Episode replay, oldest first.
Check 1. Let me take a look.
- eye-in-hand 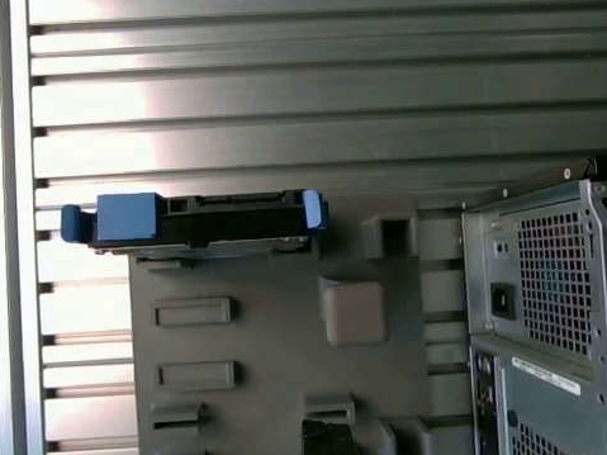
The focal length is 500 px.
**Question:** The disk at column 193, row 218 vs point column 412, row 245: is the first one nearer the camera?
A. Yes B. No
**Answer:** A.

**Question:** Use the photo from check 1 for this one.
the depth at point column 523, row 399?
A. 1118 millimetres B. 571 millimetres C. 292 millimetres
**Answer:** C.

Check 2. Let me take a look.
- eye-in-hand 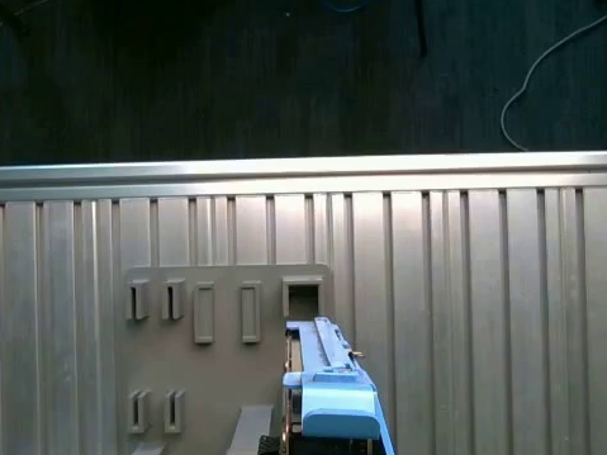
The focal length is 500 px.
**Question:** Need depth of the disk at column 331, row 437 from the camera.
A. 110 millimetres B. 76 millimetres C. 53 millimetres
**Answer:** A.

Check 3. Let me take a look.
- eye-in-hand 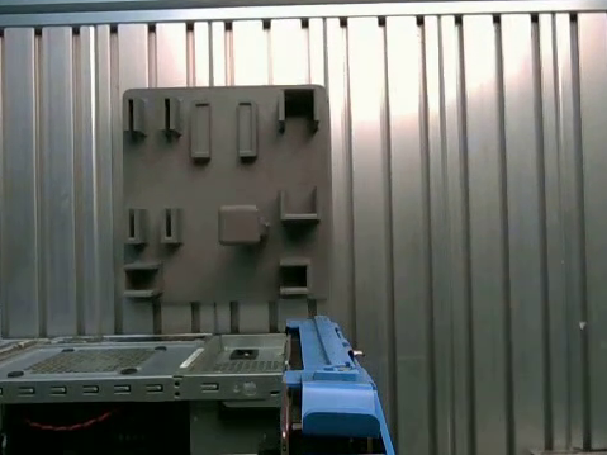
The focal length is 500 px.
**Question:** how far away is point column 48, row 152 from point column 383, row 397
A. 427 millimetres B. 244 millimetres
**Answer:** A.

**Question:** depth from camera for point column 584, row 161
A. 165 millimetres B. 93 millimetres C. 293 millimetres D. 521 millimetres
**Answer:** D.

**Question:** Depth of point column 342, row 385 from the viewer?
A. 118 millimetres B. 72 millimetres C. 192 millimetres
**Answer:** A.

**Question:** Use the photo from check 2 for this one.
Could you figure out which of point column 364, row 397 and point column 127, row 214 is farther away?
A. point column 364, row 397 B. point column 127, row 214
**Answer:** B.

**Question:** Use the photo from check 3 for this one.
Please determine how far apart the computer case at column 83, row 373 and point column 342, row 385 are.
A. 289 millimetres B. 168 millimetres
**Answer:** A.

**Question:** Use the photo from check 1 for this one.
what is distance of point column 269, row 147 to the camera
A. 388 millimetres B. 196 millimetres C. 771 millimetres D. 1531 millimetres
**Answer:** A.

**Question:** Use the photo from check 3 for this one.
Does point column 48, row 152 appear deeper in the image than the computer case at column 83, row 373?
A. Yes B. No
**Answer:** A.

